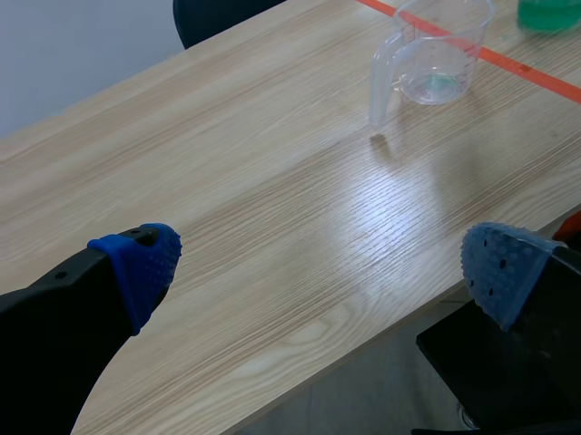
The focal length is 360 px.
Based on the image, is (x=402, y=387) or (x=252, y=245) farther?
(x=402, y=387)

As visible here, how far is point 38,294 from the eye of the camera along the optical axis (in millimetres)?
66

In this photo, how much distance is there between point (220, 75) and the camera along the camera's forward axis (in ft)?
1.782

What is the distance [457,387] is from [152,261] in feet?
1.502

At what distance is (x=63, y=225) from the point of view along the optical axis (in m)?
0.423

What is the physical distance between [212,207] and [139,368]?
170 mm

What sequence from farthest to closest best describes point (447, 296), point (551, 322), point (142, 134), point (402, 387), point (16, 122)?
point (402, 387) → point (16, 122) → point (142, 134) → point (447, 296) → point (551, 322)

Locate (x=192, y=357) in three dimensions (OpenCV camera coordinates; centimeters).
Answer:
(-8.2, 10.9, 28.9)

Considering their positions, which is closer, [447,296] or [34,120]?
[447,296]

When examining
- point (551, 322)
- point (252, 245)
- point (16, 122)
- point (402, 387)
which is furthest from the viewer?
point (402, 387)

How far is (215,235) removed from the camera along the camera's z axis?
36.0 cm

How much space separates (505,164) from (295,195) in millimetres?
201

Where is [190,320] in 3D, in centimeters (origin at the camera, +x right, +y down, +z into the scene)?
(-9.0, 8.4, 31.0)

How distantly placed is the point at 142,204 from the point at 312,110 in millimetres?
233

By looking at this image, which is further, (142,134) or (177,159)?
(142,134)

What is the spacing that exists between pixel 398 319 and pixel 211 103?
0.390 meters

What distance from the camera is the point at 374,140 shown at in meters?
0.387

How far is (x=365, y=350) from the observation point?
0.877ft

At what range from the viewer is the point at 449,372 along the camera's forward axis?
449mm

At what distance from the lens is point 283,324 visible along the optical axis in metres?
0.288

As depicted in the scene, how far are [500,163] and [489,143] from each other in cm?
2.8

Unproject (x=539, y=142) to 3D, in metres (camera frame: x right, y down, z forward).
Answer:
(0.234, -0.078, 0.335)

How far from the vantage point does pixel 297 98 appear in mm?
464
